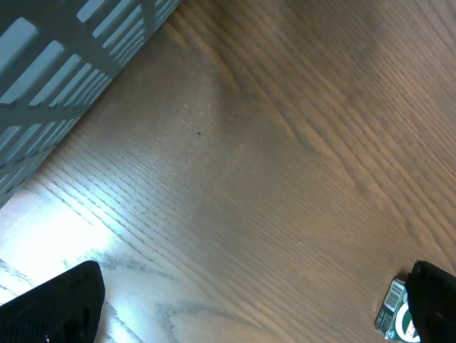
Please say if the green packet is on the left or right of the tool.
right
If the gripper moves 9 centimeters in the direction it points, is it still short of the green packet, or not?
yes
